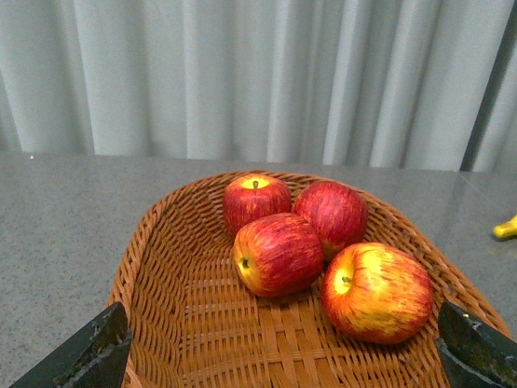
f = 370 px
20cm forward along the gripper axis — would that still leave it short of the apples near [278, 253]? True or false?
False
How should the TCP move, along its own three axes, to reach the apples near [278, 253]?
Right 1.6cm / down 8.6cm / forward 15.1cm
